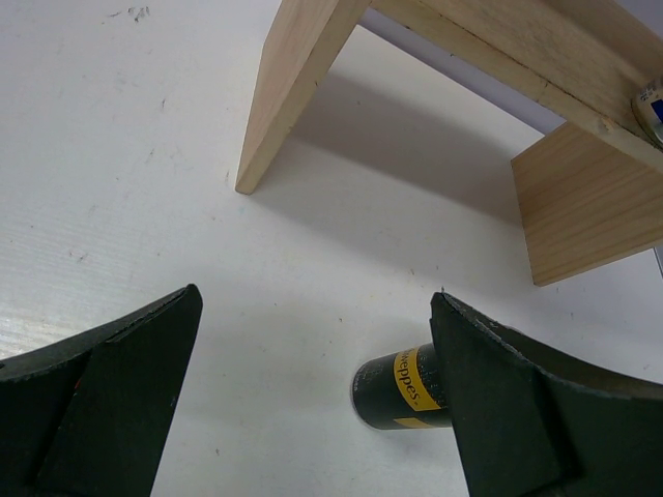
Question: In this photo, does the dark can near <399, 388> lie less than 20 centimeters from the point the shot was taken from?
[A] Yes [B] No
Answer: [B] No

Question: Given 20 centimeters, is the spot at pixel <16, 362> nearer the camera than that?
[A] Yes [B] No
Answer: [A] Yes

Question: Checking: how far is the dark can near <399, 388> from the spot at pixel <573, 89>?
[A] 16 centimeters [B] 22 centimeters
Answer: [B] 22 centimeters

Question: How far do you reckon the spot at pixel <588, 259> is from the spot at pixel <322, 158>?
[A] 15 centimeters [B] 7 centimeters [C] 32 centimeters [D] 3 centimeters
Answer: [C] 32 centimeters

